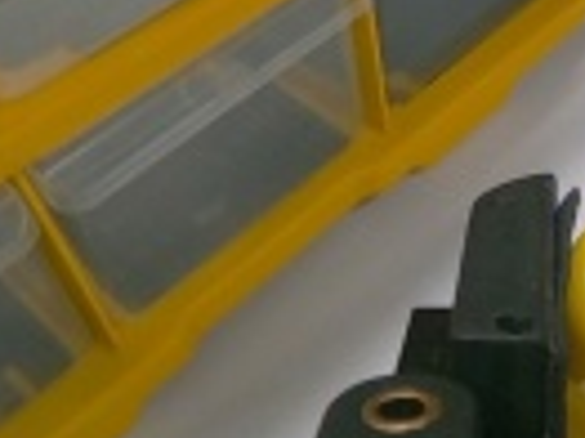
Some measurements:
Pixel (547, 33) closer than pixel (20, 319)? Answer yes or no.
no
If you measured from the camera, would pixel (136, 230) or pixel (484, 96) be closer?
Pixel (136, 230) is in front.
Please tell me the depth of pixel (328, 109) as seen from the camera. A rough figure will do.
34 cm.
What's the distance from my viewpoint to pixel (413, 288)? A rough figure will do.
Depth: 35 cm.
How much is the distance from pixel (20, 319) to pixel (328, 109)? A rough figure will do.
approx 12 cm
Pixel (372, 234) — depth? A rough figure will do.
The depth is 37 cm.
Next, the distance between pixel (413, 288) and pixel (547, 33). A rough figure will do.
I'd say 13 cm.
